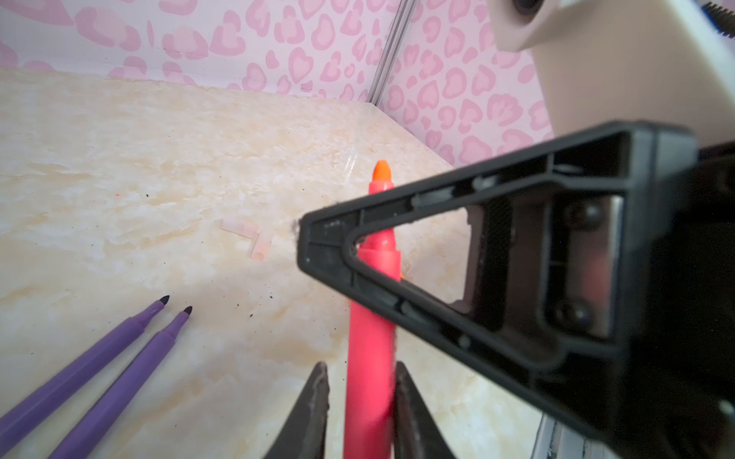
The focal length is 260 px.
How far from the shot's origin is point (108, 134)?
32.4cm

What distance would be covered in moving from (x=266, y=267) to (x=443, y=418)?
21.6 cm

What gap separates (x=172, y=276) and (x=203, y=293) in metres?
0.032

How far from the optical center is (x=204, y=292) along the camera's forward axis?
232 millimetres

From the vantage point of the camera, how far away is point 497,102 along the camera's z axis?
25.62 inches

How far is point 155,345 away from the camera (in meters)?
0.182

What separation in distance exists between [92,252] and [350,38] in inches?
28.21

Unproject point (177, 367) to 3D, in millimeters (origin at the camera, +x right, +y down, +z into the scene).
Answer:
(-132, 95, 189)

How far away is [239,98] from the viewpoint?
0.522m

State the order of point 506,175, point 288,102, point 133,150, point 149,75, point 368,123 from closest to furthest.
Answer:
point 506,175, point 133,150, point 149,75, point 288,102, point 368,123

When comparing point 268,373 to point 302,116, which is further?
point 302,116

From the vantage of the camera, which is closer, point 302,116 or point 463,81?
point 302,116

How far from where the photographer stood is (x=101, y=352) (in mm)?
170

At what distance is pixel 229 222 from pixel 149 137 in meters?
0.179

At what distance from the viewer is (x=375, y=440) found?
7.6 cm

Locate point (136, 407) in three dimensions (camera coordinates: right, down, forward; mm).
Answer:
(-143, 108, 166)

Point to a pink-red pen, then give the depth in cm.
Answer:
(369, 337), 7.6 cm

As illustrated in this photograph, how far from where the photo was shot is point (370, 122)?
70.2cm
